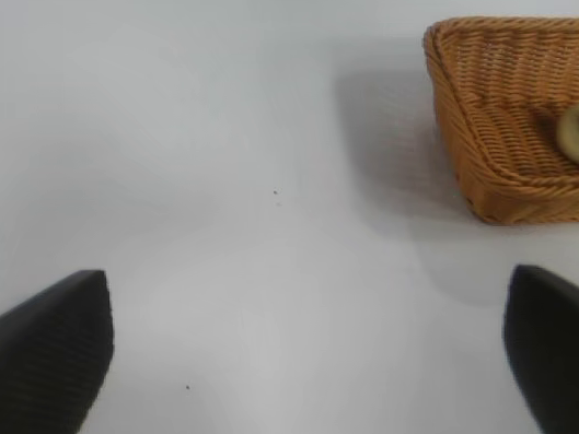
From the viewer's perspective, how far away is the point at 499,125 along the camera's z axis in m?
0.509

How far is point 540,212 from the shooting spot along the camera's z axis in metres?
0.430

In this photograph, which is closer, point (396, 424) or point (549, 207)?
point (396, 424)

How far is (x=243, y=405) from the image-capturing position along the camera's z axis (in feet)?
1.233

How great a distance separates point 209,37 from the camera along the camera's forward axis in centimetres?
58.5

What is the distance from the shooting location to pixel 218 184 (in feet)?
1.554

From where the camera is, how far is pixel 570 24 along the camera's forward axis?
0.486 m

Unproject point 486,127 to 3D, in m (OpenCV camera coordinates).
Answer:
(0.181, -0.082, 0.506)

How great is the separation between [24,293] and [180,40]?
0.298 m

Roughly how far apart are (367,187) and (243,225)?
0.112 meters

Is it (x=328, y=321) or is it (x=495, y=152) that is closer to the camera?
(x=328, y=321)

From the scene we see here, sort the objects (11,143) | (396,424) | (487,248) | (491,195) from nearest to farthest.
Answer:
(396,424) < (491,195) < (487,248) < (11,143)

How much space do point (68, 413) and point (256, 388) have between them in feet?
0.938

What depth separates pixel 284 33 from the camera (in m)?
0.594

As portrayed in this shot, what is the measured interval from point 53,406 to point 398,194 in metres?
0.401

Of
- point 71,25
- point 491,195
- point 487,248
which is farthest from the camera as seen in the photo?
point 71,25

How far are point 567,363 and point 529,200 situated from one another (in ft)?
1.037

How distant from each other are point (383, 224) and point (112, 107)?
0.269m

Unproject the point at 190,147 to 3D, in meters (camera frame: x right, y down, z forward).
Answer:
(-0.087, -0.062, 0.496)

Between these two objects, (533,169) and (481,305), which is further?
(533,169)

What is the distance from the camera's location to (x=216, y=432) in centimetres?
36.7

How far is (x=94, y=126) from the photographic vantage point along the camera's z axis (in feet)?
1.655

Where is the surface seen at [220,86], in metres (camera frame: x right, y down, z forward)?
(-0.067, -0.126, 0.542)
